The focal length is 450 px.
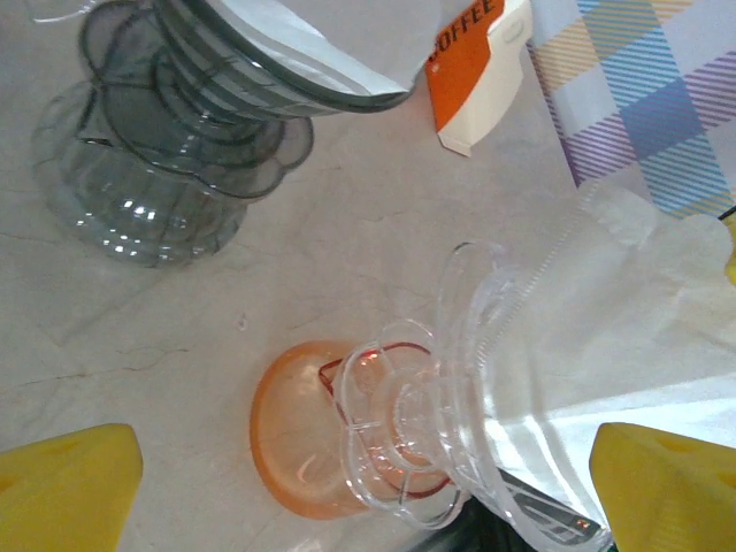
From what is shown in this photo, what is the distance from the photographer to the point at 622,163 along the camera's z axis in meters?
0.703

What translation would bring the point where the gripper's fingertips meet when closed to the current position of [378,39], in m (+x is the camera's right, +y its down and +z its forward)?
(0.004, -0.102, 0.032)

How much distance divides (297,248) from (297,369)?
0.278ft

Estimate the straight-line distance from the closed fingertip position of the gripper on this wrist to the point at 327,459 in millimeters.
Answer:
206

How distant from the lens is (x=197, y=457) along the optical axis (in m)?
0.236

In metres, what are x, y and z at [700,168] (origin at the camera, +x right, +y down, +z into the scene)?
(0.479, -0.154, 0.630)

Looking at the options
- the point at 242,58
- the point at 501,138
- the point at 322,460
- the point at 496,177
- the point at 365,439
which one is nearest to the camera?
the point at 242,58

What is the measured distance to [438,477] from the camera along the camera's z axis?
21.4cm

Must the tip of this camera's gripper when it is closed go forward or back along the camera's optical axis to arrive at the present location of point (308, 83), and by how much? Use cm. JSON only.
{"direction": "forward", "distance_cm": 2.7}

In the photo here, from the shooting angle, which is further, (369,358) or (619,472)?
(369,358)

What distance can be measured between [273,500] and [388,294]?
0.171 metres

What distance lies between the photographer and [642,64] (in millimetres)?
677

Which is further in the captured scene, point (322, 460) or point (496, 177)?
point (496, 177)

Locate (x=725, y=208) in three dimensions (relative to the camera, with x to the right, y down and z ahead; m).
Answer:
(0.499, -0.094, 0.612)

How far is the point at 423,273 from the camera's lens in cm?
39.9

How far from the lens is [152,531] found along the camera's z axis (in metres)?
0.213

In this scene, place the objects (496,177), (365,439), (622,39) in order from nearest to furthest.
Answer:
(365,439), (496,177), (622,39)

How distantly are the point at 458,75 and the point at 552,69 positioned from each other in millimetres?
423

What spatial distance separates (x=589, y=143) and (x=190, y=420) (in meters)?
0.745

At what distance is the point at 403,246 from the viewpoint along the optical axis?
1.282ft

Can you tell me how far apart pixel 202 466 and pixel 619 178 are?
728mm

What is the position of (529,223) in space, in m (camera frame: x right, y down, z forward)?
(0.208, -0.067, 0.556)

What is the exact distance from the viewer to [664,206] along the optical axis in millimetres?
665

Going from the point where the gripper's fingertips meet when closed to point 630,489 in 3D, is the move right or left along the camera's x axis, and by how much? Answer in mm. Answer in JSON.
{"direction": "right", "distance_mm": 48}

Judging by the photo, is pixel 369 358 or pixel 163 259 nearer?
pixel 369 358

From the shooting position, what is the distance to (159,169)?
0.165 meters

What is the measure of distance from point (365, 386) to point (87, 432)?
13.5cm
